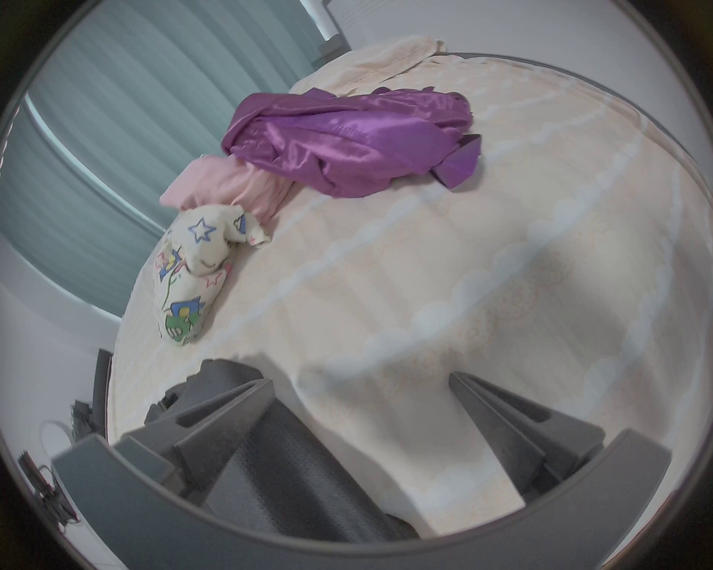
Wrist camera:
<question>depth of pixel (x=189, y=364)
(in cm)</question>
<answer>16.5 centimetres</answer>
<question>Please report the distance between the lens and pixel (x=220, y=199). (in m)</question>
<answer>0.158 metres</answer>
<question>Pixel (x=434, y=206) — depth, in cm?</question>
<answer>12.2 centimetres</answer>
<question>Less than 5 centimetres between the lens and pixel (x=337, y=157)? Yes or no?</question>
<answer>no</answer>
